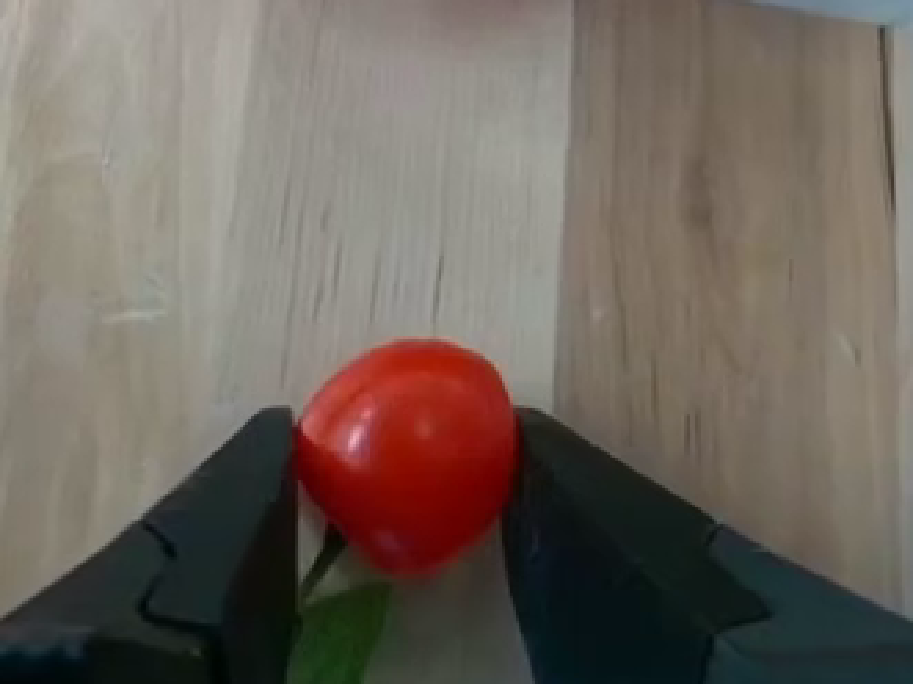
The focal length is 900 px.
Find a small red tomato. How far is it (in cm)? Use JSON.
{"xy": [406, 450], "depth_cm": 9.3}
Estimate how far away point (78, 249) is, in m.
0.121
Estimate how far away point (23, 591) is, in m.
0.114
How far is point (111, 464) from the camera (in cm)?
11.6
